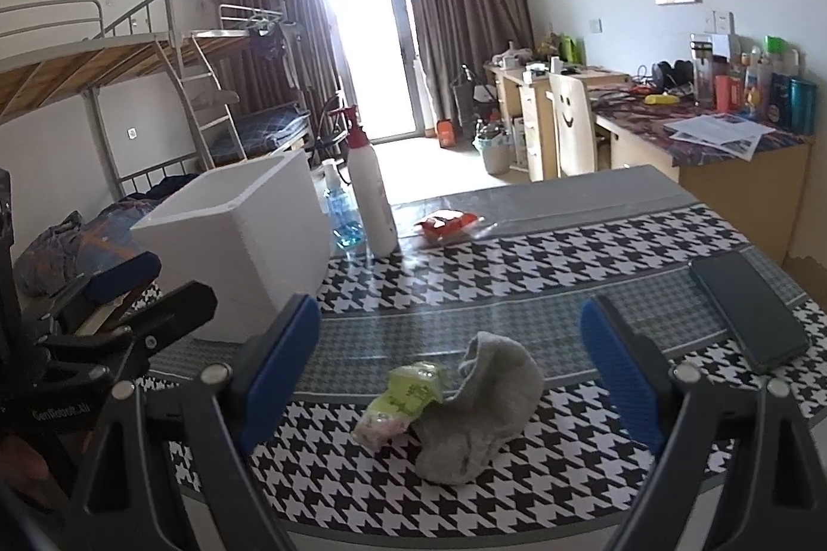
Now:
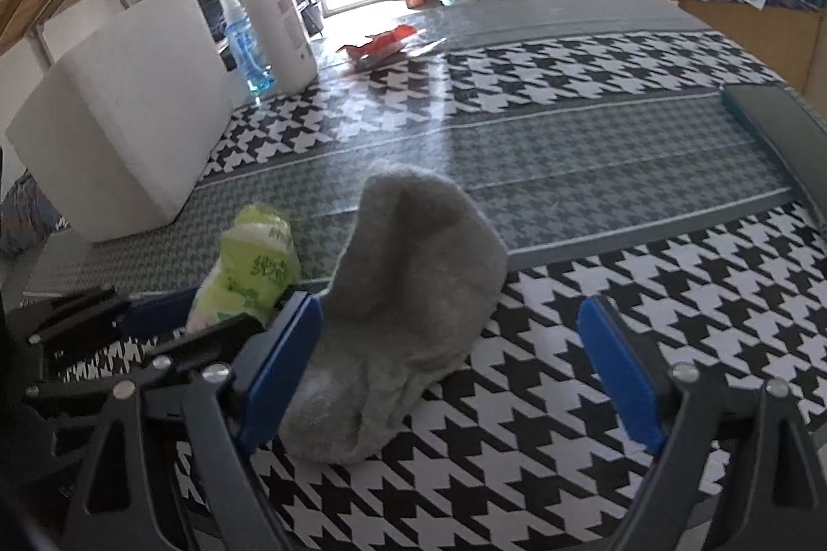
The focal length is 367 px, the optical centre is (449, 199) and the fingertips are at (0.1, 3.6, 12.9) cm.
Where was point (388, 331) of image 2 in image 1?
[482, 418]
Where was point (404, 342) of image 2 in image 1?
[491, 423]
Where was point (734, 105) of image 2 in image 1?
[696, 276]
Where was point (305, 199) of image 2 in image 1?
[411, 343]
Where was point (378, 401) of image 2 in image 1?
[477, 451]
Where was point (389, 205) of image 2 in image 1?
[490, 356]
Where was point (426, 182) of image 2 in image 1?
[508, 345]
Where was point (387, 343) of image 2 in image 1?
[481, 424]
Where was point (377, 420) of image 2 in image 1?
[477, 460]
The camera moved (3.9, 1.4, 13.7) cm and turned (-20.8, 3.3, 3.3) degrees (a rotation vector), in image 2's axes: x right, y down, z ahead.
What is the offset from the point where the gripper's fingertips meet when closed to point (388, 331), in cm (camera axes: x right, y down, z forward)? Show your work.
Match in image 1: (482, 418)
Lens distortion: too large to triangulate
Depth ~ 13.3 cm
Right of the camera ~ -2.3 cm
Down from the camera ~ 5.1 cm
From the fingertips = (right, down, depth) - fingertips = (-2.3, 5.1, 13.3) - (0.1, 3.6, 12.9) = (-2.4, 1.5, 0.4) cm
If I closed now, would that point be between the fingertips? maybe
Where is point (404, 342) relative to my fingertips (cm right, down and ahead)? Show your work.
Match in image 1: (491, 423)
Lens distortion: too large to triangulate
Depth ~ 12.9 cm
Right of the camera ~ -1.7 cm
Down from the camera ~ 5.4 cm
From the fingertips = (right, down, depth) - fingertips = (-1.7, 5.4, 12.9) - (0.1, 3.6, 12.9) = (-1.8, 1.8, 0.0) cm
If I closed now, would that point be between the fingertips? maybe
